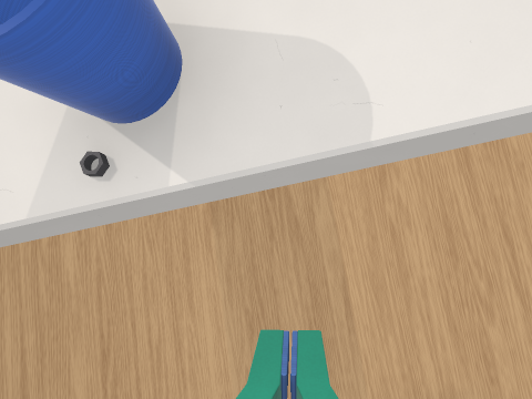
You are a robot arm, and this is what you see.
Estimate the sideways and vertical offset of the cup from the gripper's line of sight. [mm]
Left 66 mm, then up 92 mm
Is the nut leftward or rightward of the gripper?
Left
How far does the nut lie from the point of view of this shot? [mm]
211 mm
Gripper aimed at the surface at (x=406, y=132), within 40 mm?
No
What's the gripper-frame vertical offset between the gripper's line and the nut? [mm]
Up 41 mm
